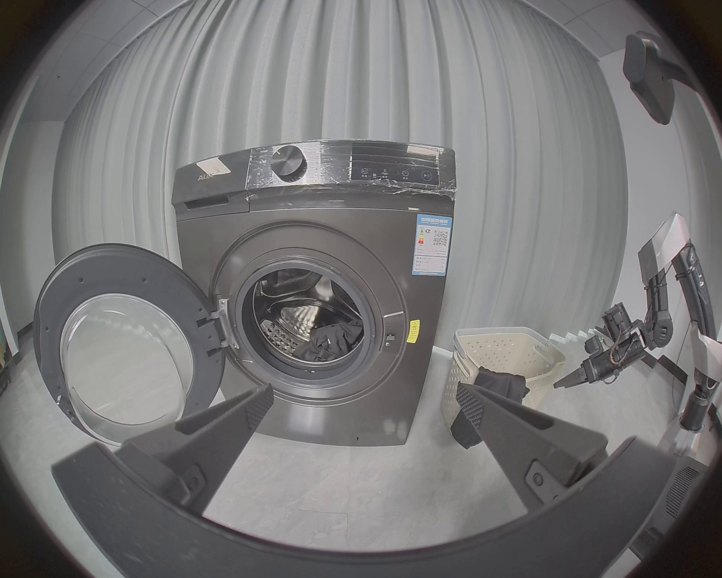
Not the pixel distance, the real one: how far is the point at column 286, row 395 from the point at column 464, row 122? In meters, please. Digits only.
1.294
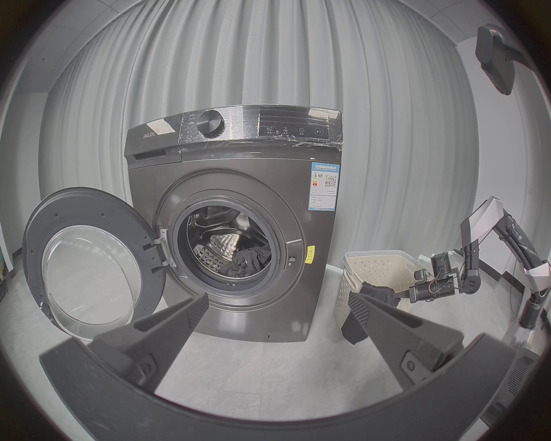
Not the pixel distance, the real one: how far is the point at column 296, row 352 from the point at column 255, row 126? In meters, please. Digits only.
0.807
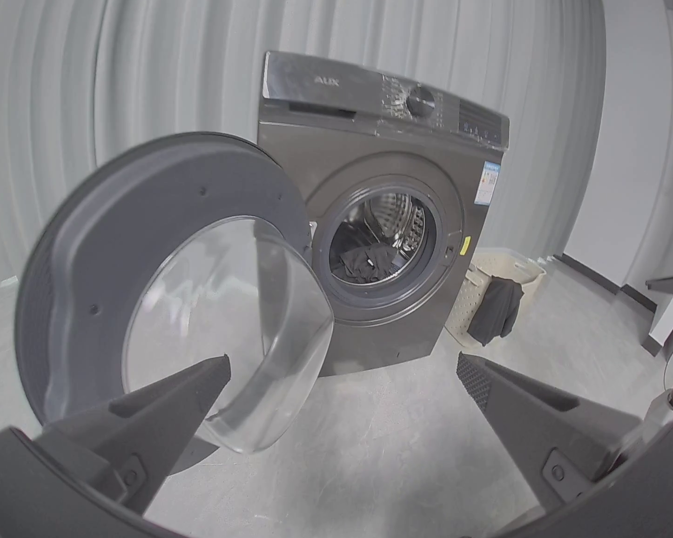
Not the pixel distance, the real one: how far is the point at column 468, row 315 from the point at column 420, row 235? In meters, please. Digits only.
0.466
